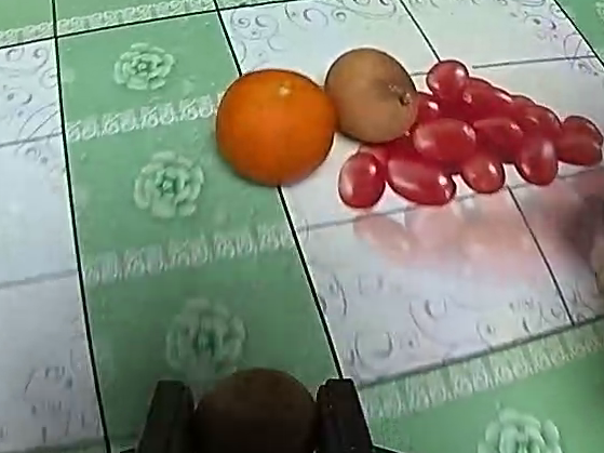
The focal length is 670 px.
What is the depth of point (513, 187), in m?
0.191
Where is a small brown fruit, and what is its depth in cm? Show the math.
Position in the image: (371, 92)
Edge pixels: (356, 49), (388, 141)
Span in pixels = √((388 - 356)² + (141 - 49)²) = 97 px
True span ≈ 2.8 cm
Distance = focal length × true span / span in pixels = 670 × 2.8 / 97 = 19.3 cm
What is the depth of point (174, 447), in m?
0.098
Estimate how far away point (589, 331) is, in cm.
16.6
